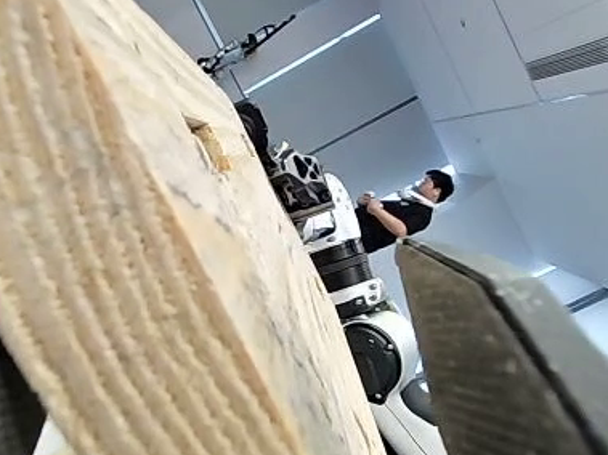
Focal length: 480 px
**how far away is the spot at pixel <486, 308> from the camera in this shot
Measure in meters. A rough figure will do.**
0.07 m

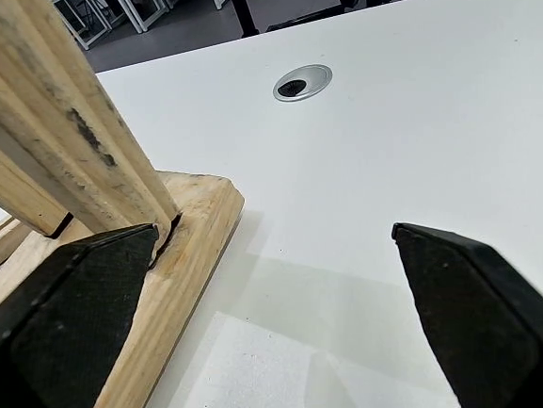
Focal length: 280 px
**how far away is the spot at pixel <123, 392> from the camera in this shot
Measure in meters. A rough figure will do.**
0.13 m

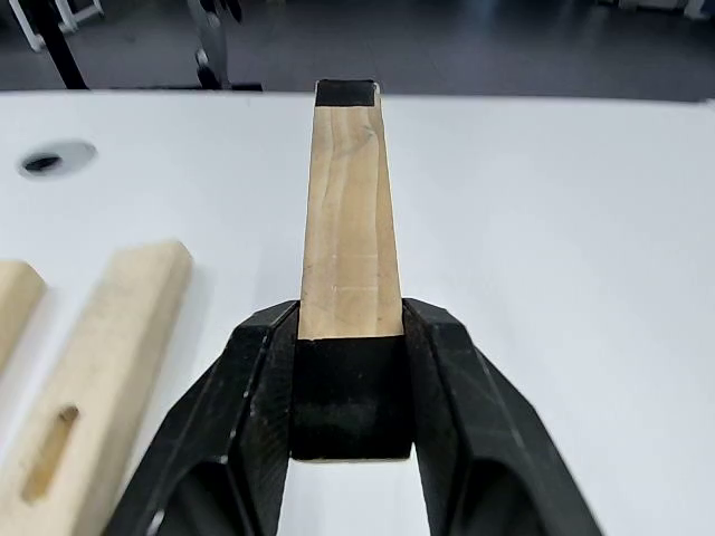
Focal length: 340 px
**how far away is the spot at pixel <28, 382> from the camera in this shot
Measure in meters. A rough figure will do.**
0.16 m

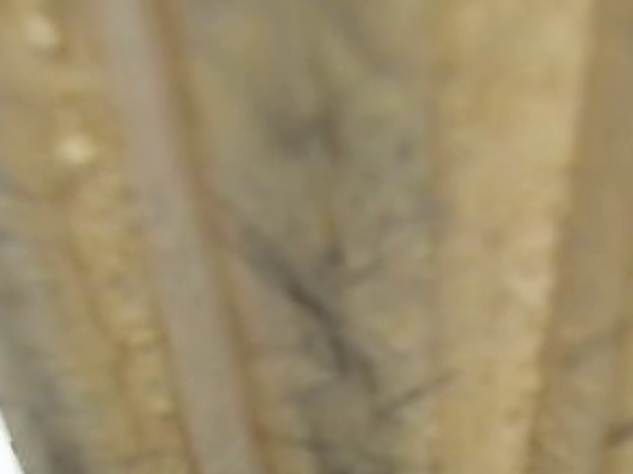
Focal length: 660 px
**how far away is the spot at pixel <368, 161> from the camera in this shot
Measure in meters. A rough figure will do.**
0.04 m

